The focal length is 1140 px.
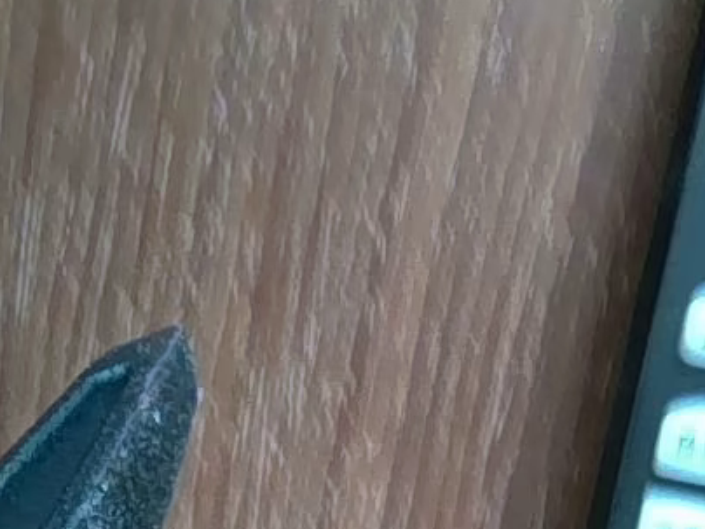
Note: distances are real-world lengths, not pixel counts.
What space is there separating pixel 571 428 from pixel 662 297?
0.072ft

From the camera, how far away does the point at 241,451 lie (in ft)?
0.465

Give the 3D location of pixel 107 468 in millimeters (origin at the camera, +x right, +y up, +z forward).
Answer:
(-20, -17, 97)

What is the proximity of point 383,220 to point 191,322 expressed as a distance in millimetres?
26

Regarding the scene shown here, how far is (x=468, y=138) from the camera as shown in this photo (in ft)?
0.445

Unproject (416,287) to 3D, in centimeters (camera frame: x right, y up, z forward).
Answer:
(0.8, -0.3, 13.8)

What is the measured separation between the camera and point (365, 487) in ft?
0.458

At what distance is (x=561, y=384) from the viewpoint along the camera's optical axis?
13.6 cm

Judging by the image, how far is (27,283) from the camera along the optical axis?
0.472ft

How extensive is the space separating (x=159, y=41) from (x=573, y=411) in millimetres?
65

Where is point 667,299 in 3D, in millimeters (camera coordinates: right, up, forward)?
(35, -4, 124)

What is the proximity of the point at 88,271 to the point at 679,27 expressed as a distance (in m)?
0.076

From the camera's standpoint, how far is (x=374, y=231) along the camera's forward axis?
0.453 feet

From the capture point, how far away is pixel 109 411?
10.6 cm

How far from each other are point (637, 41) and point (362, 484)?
0.063m

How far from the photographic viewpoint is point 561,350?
0.445 feet

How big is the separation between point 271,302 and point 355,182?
0.018 metres

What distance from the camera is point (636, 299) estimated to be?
0.134 metres
